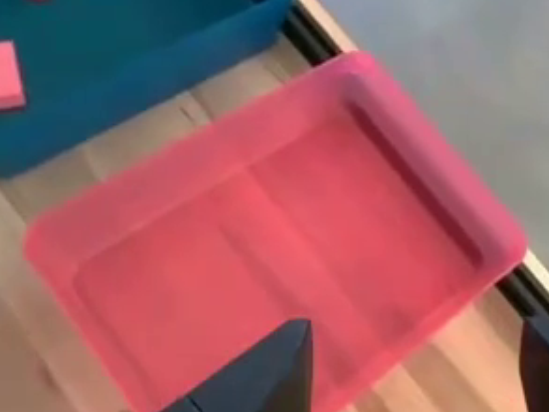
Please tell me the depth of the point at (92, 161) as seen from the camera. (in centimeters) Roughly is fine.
44 cm.
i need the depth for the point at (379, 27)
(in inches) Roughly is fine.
64 in.
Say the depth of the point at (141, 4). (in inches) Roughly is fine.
20 in.
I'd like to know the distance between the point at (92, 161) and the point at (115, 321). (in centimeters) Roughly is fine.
11 cm.
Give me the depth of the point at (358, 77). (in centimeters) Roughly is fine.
44 cm.
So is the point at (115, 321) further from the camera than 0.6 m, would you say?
Nope.
